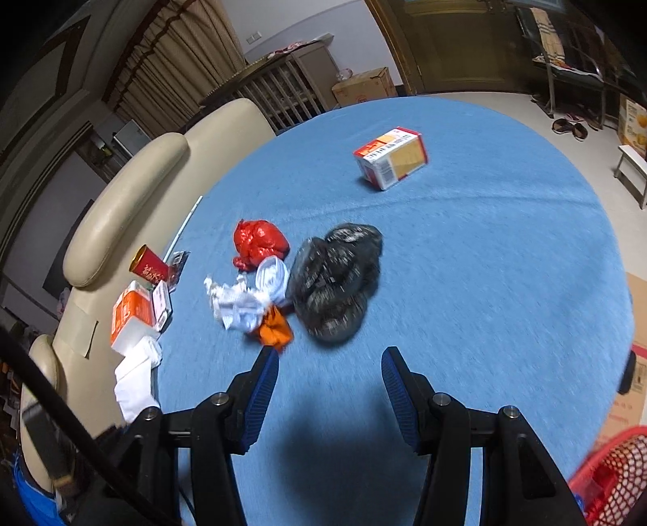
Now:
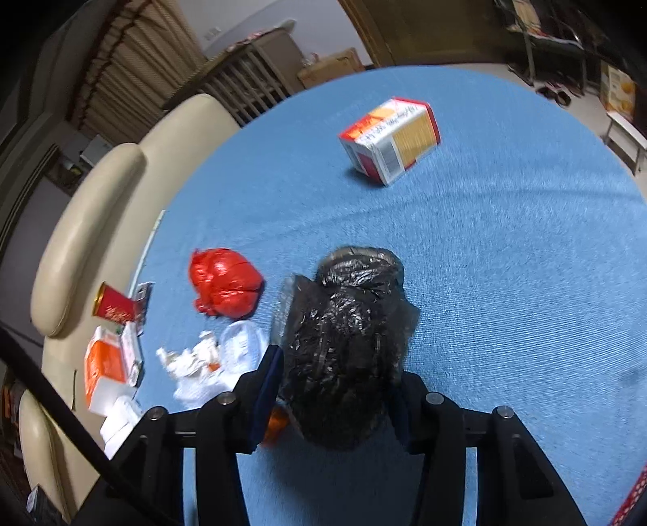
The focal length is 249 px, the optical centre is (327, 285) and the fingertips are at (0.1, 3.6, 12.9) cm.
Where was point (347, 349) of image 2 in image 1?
[339, 277]
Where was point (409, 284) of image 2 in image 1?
[385, 250]
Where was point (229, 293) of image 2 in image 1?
[264, 249]
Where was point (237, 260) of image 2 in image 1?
[272, 228]
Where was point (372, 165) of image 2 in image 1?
[373, 175]
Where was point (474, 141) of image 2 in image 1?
[454, 162]
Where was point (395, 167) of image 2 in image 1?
[390, 177]
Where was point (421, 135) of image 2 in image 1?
[412, 156]
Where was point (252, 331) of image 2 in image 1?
[281, 265]
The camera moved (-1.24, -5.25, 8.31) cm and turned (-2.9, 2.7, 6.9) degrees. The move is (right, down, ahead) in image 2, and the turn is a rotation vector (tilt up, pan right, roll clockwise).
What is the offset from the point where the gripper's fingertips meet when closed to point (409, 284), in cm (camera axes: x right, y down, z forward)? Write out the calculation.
Same point in image 1: (385, 250)
Lens distortion: small
With the camera's turn undone = (385, 250) rotated by (2.9, -2.7, -6.9) degrees = (368, 231)
Shift in y = 231 - 284 = -53 px
Pixels from centre = 231 - 285 = -54 px
Depth = (focal length × move down - pixels from centre × move ahead) / shift = (249 × (-5.25) - (-54) × 8.31) / (-53) = (-1307.25 - (-448.74)) / (-53) = -858.51 / (-53) = 16.2 cm
Right of the camera ≈ 5.5 cm
Down from the camera ≈ -0.1 cm
Offset = (right, down, depth) - fingertips = (5.5, -0.1, 16.2) - (0.1, 3.6, 12.9) = (5.4, -3.7, 3.3) cm
Would closing now pinch that exact spot? no
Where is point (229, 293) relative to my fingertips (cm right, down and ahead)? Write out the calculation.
Same point in image 1: (264, 249)
Lens distortion: small
With the camera's turn undone = (264, 249) rotated by (2.9, -2.7, -6.9) degrees = (246, 244)
Shift in y = 244 - 293 = -49 px
Pixels from centre = 244 - 285 = -41 px
Depth = (focal length × move down - pixels from centre × move ahead) / shift = (249 × (-5.25) - (-41) × 8.31) / (-49) = (-1307.25 - (-340.71)) / (-49) = -966.54 / (-49) = 19.7 cm
Right of the camera ≈ -8.2 cm
Down from the camera ≈ 0.6 cm
Offset = (right, down, depth) - fingertips = (-8.2, 0.6, 19.7) - (0.1, 3.6, 12.9) = (-8.3, -3.0, 6.8) cm
Would closing now pinch that exact spot? no
